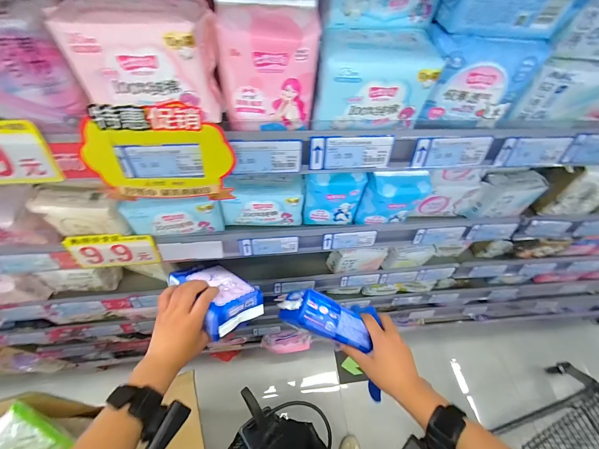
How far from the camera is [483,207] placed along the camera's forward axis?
501mm

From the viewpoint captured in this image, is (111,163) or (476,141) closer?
(111,163)

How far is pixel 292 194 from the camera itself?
418 millimetres

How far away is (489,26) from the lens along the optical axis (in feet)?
0.86

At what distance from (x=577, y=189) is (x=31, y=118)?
0.78 meters

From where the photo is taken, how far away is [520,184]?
0.47m

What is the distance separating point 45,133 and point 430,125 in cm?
38.7

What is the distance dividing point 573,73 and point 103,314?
0.99 metres

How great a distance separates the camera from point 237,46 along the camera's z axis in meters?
0.22

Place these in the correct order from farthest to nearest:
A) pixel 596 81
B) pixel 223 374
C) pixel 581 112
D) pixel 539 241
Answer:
pixel 223 374, pixel 539 241, pixel 581 112, pixel 596 81

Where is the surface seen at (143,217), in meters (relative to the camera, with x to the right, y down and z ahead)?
(-0.222, -0.010, 0.395)

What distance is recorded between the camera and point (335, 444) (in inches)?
45.63

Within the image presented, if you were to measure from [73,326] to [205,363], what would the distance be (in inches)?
22.07

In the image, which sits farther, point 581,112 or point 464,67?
point 581,112

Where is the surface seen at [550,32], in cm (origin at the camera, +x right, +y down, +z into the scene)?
(25.0, -19.1, 27.7)

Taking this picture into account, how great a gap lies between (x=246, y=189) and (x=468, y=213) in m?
0.42

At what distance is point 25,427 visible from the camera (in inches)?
19.98

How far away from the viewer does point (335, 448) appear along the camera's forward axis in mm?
1149

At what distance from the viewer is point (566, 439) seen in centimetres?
80.2

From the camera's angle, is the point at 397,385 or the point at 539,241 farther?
the point at 539,241

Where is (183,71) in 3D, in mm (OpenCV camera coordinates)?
(-92, -122, 222)

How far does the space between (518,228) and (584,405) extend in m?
0.87

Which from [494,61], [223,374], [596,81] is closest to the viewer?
[494,61]
